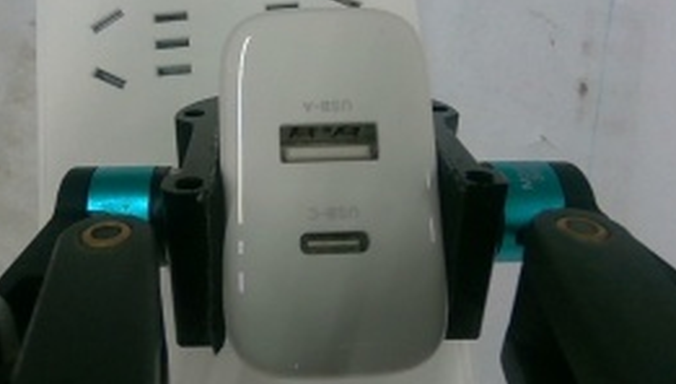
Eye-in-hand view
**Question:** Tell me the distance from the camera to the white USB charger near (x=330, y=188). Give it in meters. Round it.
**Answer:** 0.09 meters.

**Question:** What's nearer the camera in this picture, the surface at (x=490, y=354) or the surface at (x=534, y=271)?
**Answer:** The surface at (x=534, y=271).

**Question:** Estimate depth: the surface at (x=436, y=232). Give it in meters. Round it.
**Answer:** 0.09 meters.

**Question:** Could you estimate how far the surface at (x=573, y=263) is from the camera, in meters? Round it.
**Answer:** 0.07 meters.

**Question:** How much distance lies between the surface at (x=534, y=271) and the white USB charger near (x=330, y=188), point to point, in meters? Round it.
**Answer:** 0.03 meters.

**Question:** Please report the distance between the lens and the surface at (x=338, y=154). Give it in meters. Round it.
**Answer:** 0.09 meters.

